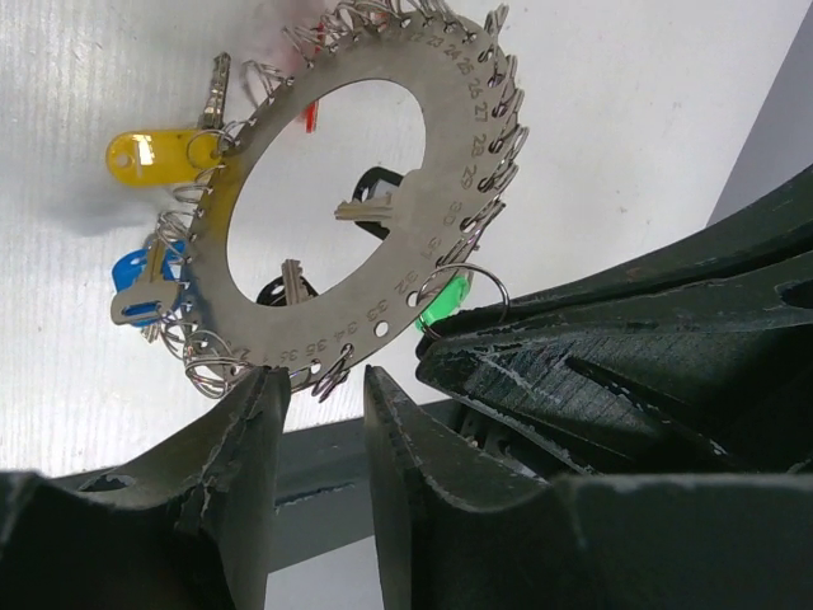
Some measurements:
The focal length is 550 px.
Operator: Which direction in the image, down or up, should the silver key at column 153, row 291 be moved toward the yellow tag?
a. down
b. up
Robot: b. up
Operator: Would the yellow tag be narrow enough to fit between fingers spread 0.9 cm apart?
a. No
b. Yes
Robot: a. No
